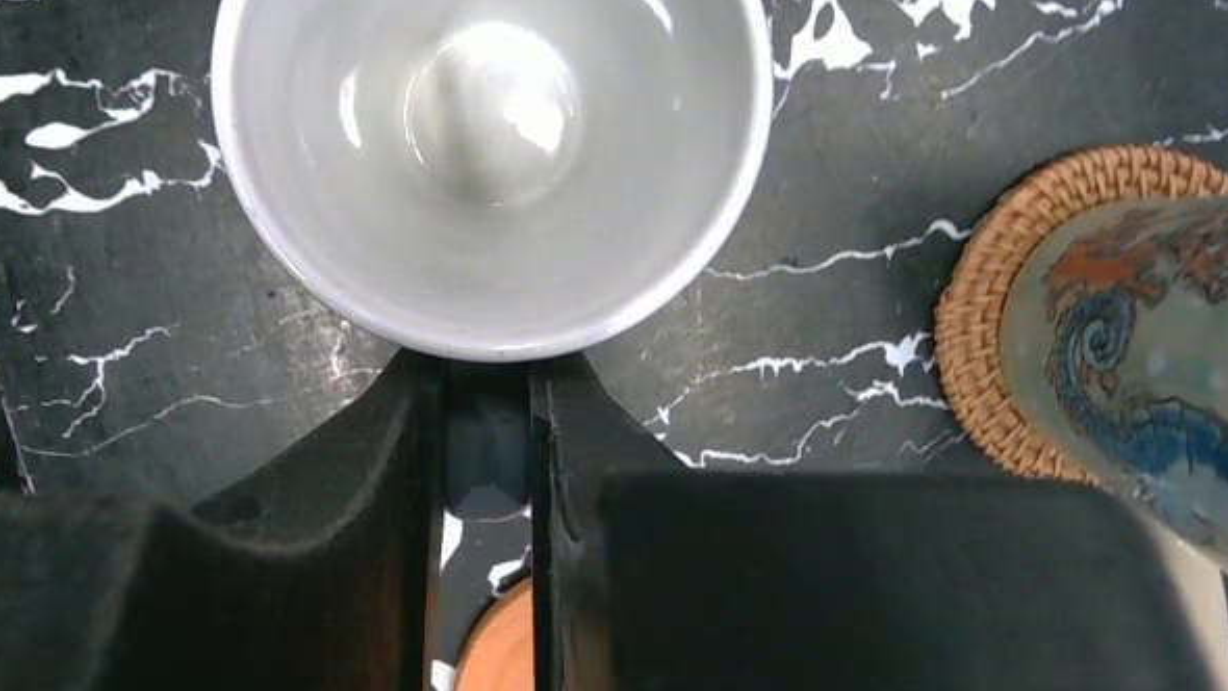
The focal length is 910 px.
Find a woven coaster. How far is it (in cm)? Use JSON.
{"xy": [1104, 175], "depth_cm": 24.0}
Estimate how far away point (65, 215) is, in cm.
23.8
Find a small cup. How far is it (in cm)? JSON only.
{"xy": [490, 40], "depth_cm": 14.2}
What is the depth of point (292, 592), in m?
0.046
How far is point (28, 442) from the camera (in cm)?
24.5
